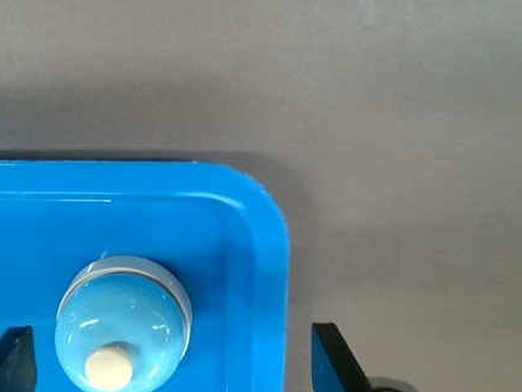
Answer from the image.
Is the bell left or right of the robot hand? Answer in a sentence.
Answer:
The lateral correction needed for the bell is to the left.
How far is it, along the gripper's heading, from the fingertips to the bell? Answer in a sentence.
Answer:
The fingertips would come level with the bell after a forward move of 0.033 m.
